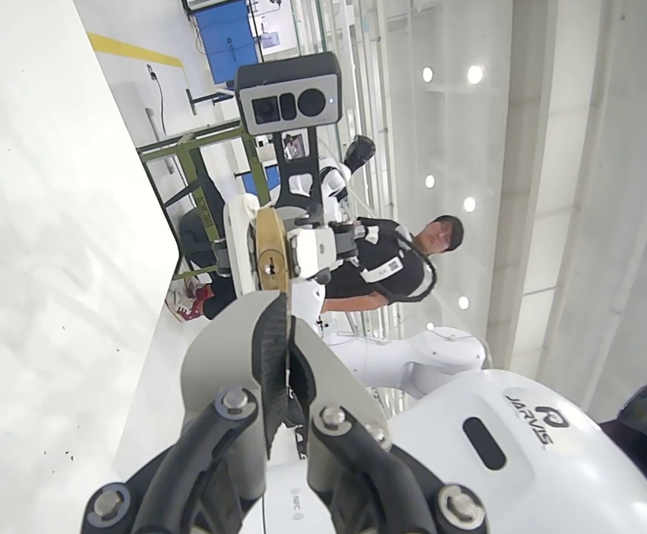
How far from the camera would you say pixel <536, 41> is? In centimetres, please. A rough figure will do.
approx. 373 cm
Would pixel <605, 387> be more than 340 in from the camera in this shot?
nope
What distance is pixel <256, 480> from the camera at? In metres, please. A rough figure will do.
approx. 0.09 m
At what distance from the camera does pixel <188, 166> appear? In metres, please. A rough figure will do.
approx. 1.74 m
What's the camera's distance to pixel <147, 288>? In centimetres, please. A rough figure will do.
approx. 56 cm
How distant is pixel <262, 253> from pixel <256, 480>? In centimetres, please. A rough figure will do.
approx. 10 cm
